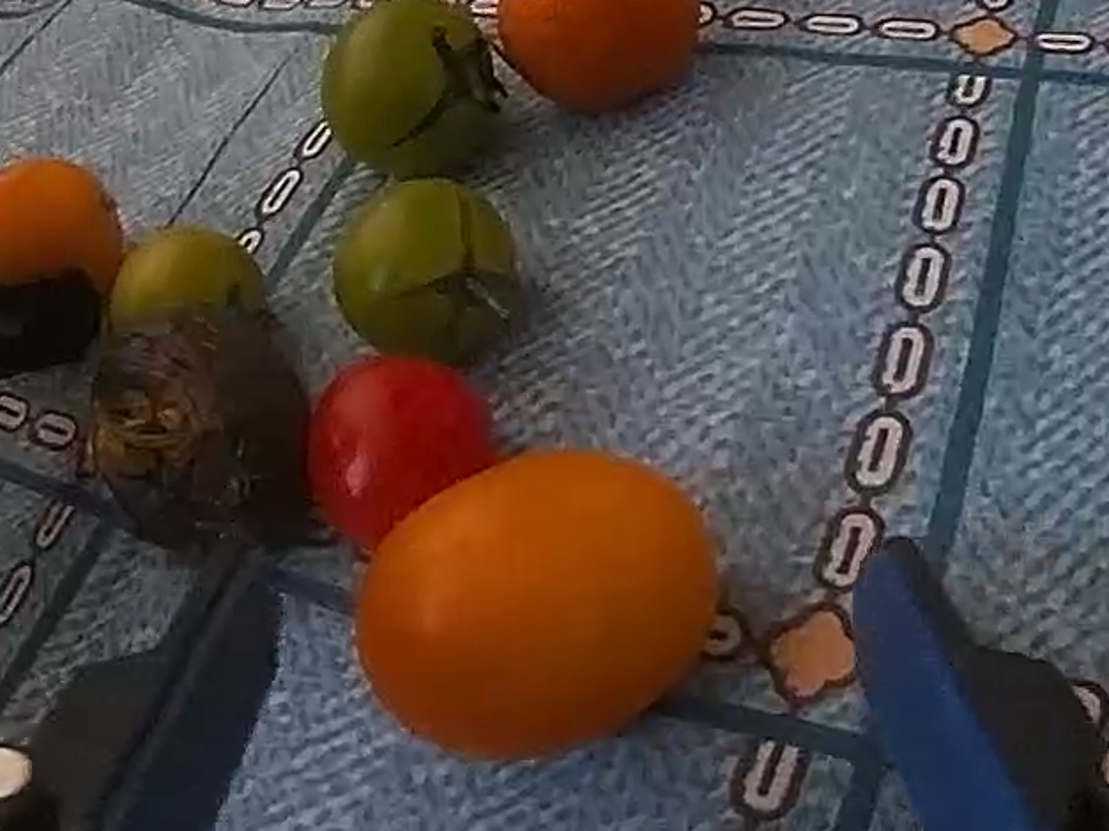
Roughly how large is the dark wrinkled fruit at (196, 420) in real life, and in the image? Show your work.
Real span ≈ 3.5 cm
Opposite edges: (193, 310), (200, 547)
Apparent span = √((200 - 193)² + (547 - 310)²) = 237 px
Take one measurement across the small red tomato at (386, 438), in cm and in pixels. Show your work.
Real span ≈ 2.7 cm
Opposite edges: (310, 494), (468, 380)
Apparent span = √((468 - 310)² + (494 - 380)²) = 195 px
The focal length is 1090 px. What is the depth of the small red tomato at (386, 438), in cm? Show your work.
Distance from the camera = focal length · real span / apparent span = 1090 · 2.7 / 195 = 15.1 cm
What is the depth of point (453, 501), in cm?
12.4
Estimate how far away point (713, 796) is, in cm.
12.0
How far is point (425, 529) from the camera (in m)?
0.12
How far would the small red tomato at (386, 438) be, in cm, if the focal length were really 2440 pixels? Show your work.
Distance from the camera = focal length · real span / apparent span = 2440 · 2.7 / 195 = 33.8 cm
